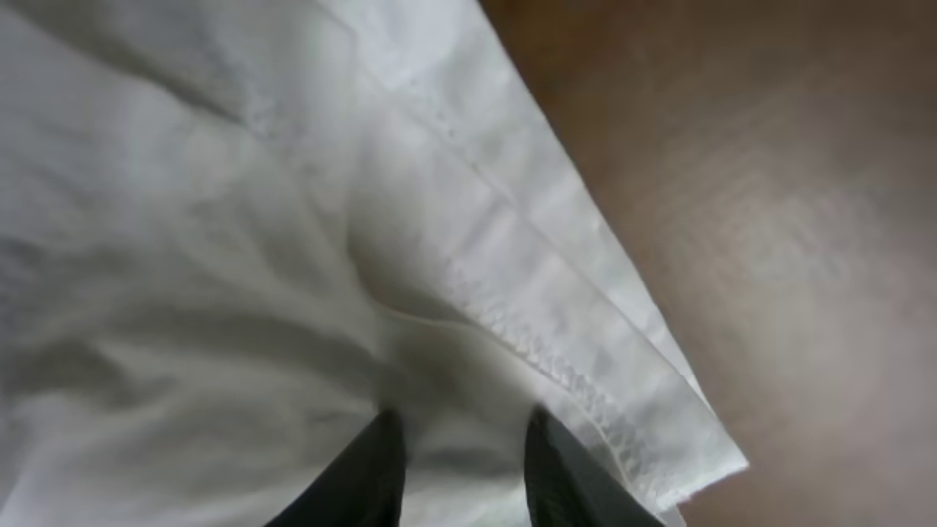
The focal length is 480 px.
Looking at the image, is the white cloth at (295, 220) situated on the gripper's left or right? Left.
